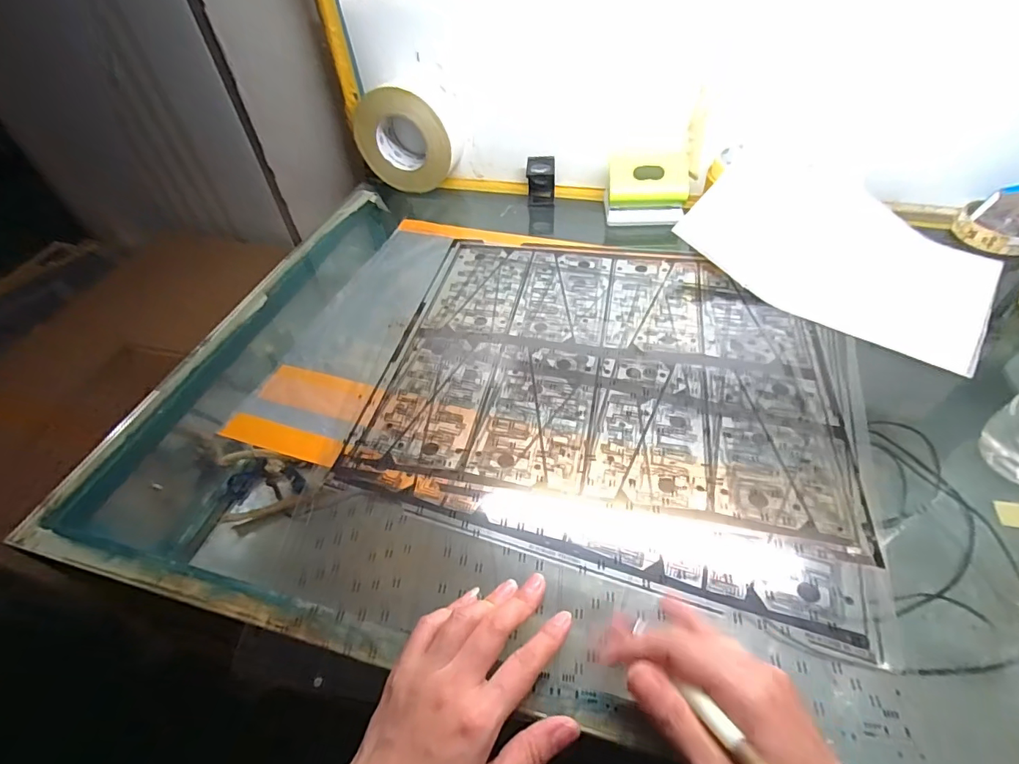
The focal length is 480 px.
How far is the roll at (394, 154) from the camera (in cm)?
69.1
